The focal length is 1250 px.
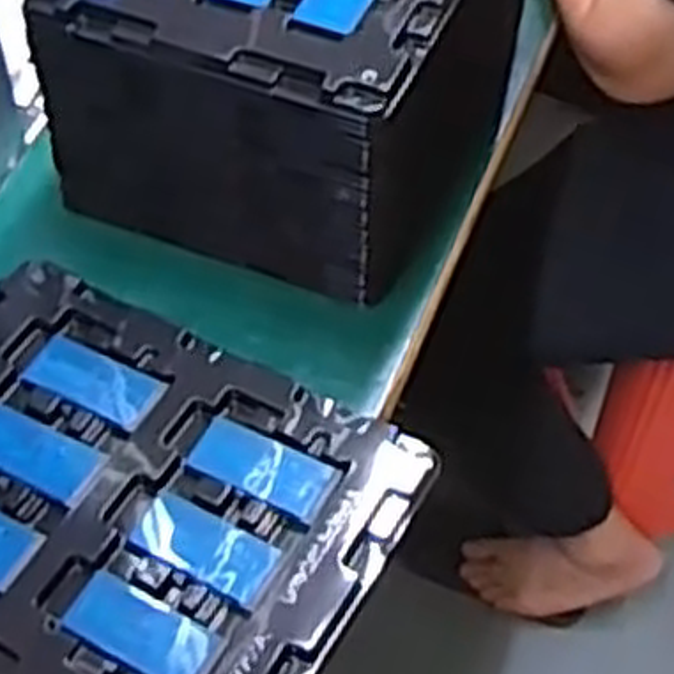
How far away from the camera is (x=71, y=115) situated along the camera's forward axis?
0.75m

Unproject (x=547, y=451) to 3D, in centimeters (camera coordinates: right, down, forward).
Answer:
(22.6, 12.4, 135.4)

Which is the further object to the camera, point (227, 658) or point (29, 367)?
point (29, 367)

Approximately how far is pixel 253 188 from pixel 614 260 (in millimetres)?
442

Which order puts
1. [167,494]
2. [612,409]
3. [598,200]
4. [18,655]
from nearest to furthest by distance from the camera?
[18,655] → [167,494] → [598,200] → [612,409]

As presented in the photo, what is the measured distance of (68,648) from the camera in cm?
58.6

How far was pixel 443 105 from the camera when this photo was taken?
2.683 feet

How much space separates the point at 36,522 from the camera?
2.064 feet

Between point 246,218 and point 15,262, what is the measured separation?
0.15 meters

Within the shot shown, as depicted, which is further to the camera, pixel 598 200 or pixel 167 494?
pixel 598 200

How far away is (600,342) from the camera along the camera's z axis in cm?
115.3

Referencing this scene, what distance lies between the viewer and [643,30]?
859 millimetres

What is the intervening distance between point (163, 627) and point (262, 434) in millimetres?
123

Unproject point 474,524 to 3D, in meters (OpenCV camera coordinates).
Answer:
(0.164, 0.224, 1.491)

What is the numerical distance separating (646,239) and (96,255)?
1.655 feet

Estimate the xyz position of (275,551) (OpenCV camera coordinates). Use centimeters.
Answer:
(-3.2, 10.9, 63.1)

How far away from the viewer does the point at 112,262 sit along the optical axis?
77.8cm

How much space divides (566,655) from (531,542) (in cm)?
14.7

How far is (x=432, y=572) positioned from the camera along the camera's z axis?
4.845 feet

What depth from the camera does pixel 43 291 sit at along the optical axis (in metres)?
0.73

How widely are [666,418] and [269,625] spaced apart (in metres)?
0.76

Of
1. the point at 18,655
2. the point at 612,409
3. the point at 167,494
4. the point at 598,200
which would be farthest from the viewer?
the point at 612,409

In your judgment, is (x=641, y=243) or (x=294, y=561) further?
(x=641, y=243)
